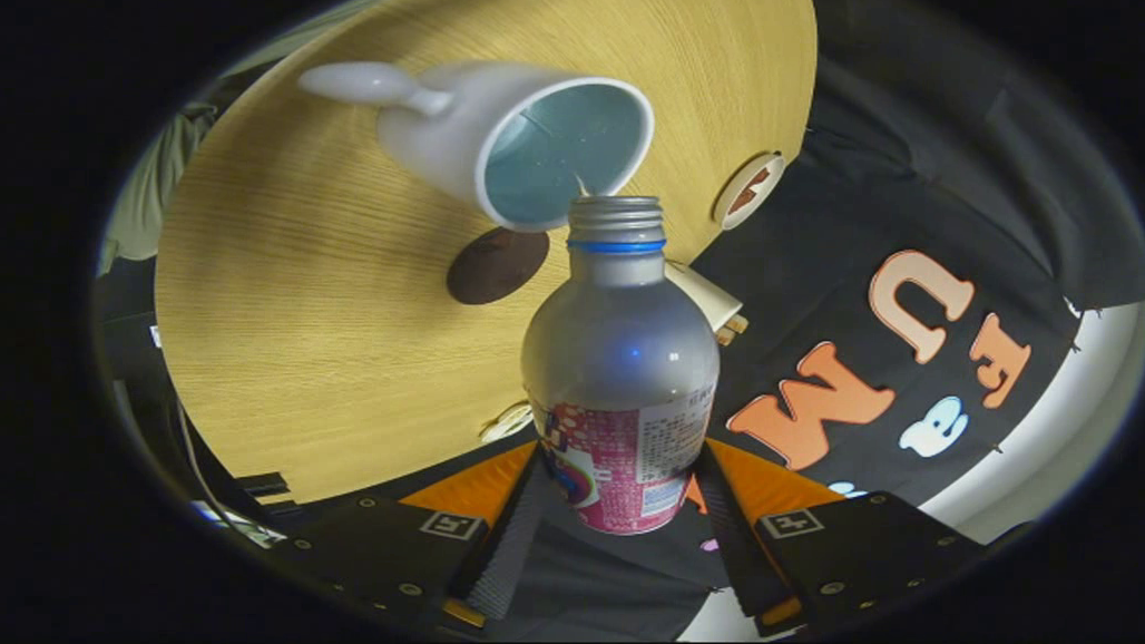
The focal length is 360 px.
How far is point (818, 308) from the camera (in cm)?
69.3
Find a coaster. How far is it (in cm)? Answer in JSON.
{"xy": [496, 265], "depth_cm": 28.2}
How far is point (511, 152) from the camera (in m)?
0.156
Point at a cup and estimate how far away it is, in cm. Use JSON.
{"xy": [515, 140], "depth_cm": 15.5}
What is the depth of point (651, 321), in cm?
10.1
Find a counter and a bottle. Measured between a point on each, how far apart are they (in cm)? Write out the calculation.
Counter: at (336, 291), depth ~ 17.2 cm
Bottle: at (622, 369), depth ~ 9.8 cm
Gap in the image plane ~ 17.7 cm
Depth gap = 17.2 - 9.8 = 7.4 cm
Total distance = sqrt(gap in the image plane**2 + depth gap**2) = sqrt(17.7**2 + 7.4**2) = 19.2 cm
